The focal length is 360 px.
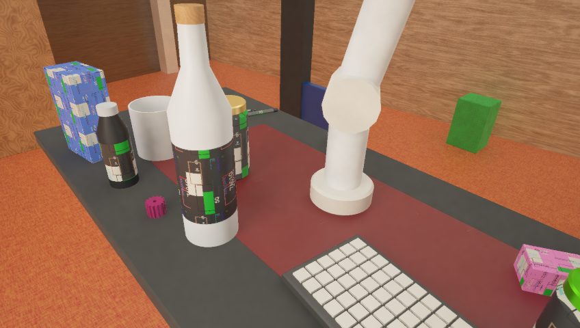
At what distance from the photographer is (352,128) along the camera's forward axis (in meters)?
0.49

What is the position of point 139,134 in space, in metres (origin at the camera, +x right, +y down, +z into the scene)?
(-0.281, -0.055, 0.664)

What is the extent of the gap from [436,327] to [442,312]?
23 mm

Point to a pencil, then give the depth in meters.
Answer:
(262,112), 0.901 meters

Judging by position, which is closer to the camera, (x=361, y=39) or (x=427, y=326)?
(x=427, y=326)

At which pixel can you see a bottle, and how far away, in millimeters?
[115, 147], 566 millimeters

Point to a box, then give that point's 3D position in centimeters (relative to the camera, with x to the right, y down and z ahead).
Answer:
(78, 104), at (-36.6, -10.3, 61.7)

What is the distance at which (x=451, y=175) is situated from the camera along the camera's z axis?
1991mm

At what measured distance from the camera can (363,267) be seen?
17.37 inches

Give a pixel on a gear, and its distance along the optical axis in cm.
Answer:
(156, 207), 52.9 cm

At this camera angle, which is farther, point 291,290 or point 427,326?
point 291,290

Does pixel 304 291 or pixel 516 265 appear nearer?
pixel 304 291

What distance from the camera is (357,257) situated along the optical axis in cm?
45.6

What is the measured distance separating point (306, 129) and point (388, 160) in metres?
0.21

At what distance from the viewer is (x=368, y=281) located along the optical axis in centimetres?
42.3

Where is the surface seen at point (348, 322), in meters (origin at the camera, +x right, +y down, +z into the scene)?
(0.061, 0.167, 0.373)

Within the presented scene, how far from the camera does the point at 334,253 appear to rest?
460mm

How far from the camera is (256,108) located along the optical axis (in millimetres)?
938

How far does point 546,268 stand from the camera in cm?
42.0

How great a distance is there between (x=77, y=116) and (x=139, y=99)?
0.370 feet

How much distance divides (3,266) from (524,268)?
164.8 cm
